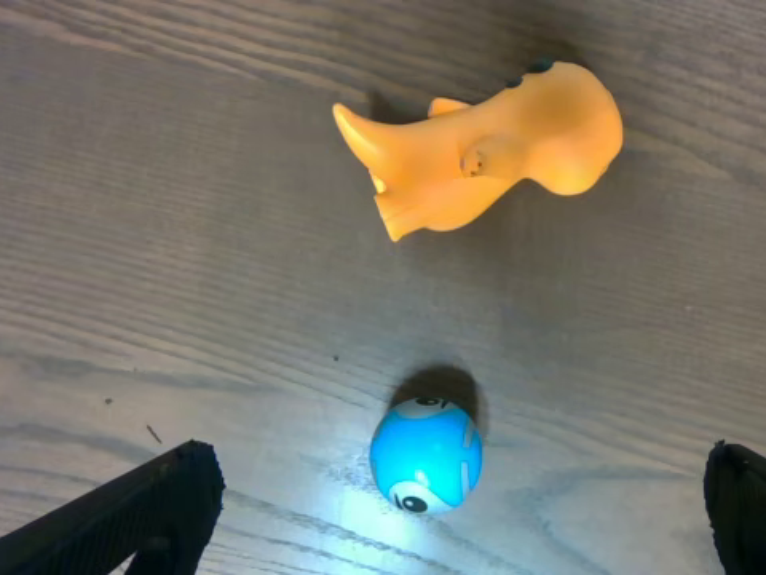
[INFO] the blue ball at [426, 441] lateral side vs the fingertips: left
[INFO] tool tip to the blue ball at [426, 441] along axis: 12 cm
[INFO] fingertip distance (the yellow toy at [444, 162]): 18 cm
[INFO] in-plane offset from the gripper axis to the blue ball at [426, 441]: left by 1 cm / down by 11 cm
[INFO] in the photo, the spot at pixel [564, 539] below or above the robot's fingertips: below
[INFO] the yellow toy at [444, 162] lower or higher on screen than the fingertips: higher
